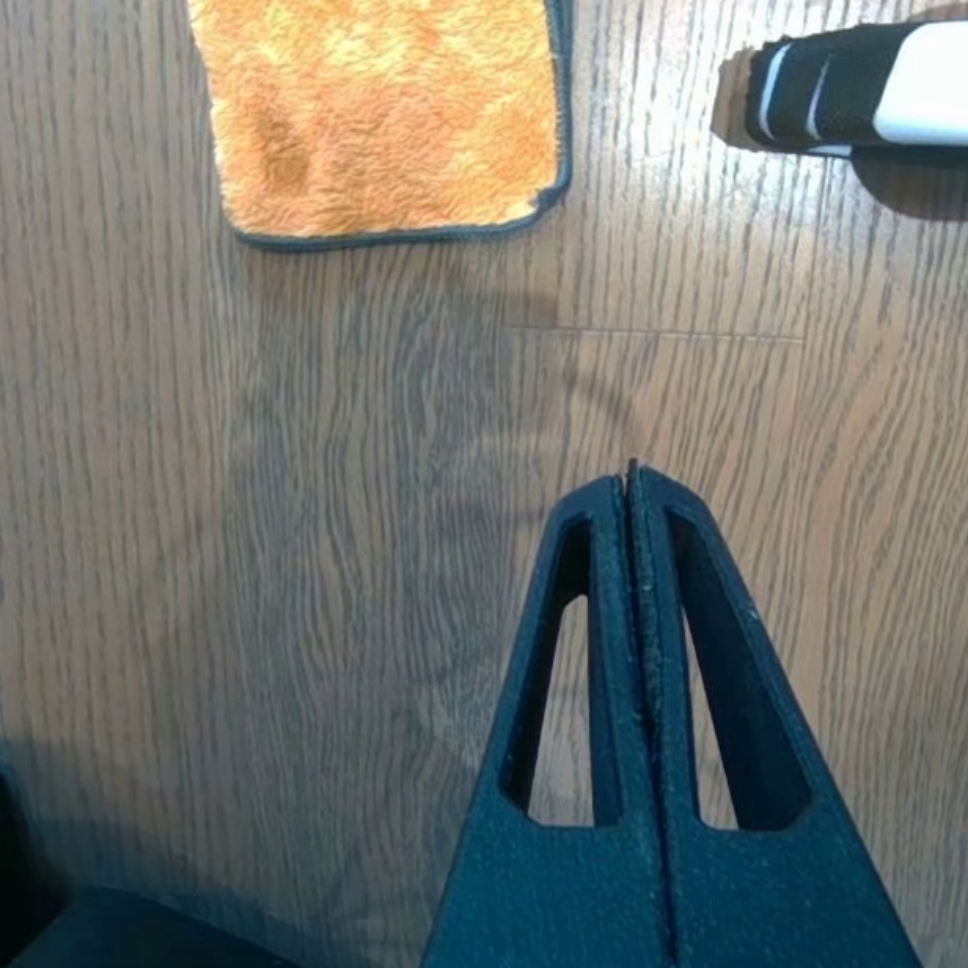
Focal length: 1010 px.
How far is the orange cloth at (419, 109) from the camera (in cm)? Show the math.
Actual span: about 13.8 cm
Opposite edges: (211, 109), (560, 109)
Apparent span = 560 - 211 = 349 px
Distance = focal length * actual span / apparent span = 1010 * 13.8 / 349 = 39.9 cm
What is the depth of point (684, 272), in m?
0.416
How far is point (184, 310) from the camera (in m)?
0.430
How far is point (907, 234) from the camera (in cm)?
40.9
